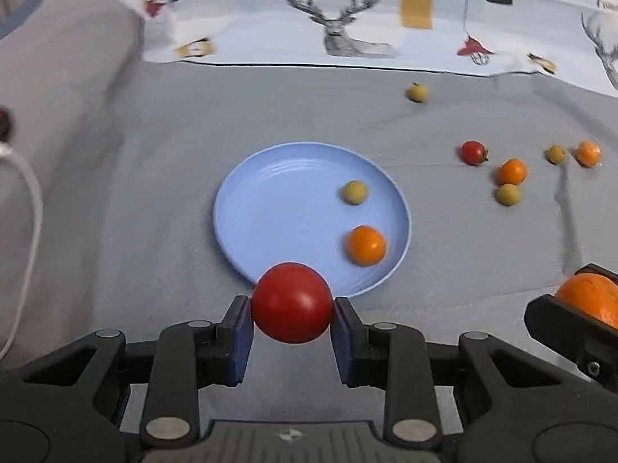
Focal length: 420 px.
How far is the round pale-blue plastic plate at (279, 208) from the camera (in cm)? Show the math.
Physical size ~ 19.7 cm
Opposite edges: (214, 201), (410, 233)
Apparent size = sqrt((410 - 214)**2 + (233 - 201)**2) = 199 px
Distance from the camera = focal length * physical size / apparent size = 420 * 19.7 / 199 = 41.6 cm
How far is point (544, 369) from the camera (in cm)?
7.1
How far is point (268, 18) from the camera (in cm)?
67.0
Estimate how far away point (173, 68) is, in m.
0.581
